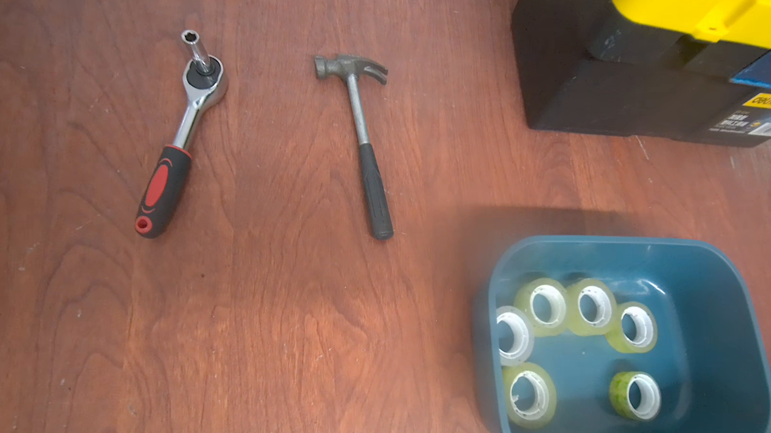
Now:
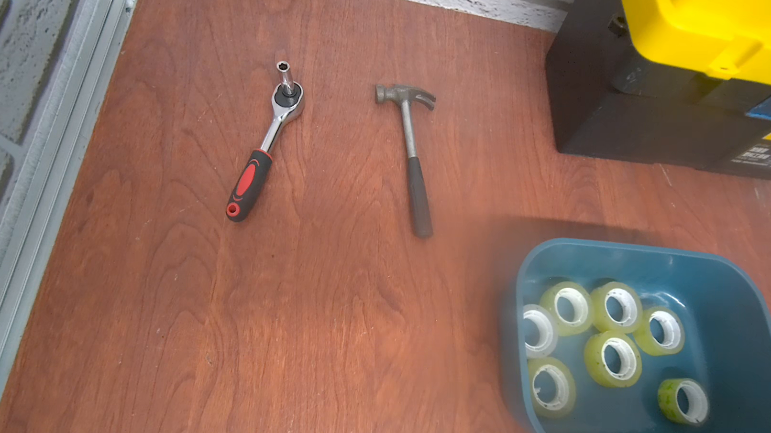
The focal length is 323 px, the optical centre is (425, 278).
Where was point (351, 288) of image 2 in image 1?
[302, 306]
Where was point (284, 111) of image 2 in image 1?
[201, 94]
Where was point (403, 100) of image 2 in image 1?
[349, 73]
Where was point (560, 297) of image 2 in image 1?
[536, 296]
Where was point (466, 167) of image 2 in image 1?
[428, 152]
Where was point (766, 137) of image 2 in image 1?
[747, 103]
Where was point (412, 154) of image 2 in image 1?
[363, 140]
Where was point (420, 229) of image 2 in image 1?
[378, 229]
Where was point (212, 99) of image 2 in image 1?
[105, 81]
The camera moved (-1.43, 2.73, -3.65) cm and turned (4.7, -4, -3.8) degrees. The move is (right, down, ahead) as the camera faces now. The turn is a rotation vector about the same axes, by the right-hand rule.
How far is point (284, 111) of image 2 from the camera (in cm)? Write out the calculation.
Same point in image 1: (201, 94)
Lens distortion: small, but non-square pixels can throw off triangulation
Estimated depth ≈ 32.2 cm
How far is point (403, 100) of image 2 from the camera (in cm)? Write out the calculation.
Same point in image 1: (349, 73)
Lens distortion: small, but non-square pixels can throw off triangulation
Estimated depth ≈ 35.5 cm
